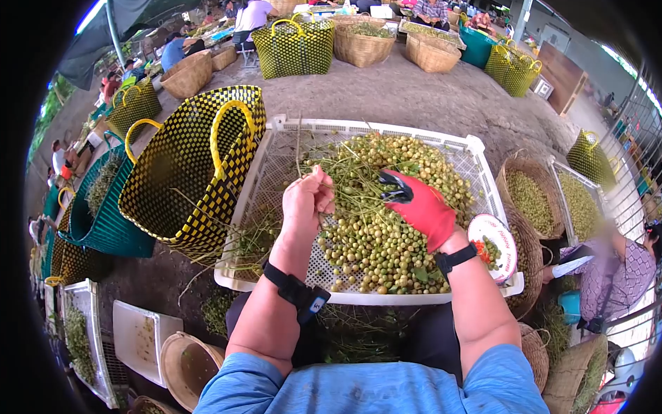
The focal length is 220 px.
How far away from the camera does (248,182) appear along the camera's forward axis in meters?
0.60

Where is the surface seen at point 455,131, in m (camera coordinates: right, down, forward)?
(0.826, -0.524, 1.224)

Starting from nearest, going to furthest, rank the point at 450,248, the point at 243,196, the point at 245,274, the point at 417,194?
the point at 450,248 < the point at 417,194 < the point at 245,274 < the point at 243,196

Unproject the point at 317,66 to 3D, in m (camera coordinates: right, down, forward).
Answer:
(-0.146, -1.172, 1.531)

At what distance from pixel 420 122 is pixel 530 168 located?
2.684ft

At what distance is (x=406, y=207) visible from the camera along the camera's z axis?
349mm

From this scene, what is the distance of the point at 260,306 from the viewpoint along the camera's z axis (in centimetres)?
26.8

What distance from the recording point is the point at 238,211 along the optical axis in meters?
0.54

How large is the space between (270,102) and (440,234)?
160.9cm

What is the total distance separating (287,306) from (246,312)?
0.07 meters

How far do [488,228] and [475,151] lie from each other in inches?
13.30

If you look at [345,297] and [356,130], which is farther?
[356,130]

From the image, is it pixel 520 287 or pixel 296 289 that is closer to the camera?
pixel 296 289

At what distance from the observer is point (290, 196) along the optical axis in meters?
0.33

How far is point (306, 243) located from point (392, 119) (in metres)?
1.22

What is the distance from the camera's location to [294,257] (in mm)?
304

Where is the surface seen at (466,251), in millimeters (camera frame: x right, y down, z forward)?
(219, 72, 297)

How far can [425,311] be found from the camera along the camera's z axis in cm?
69.8

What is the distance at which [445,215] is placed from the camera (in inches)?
12.49

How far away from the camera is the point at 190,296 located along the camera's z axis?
806 millimetres

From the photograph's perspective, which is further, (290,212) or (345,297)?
(345,297)

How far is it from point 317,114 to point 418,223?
1.21m

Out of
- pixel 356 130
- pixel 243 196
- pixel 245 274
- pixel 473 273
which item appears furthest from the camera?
pixel 356 130
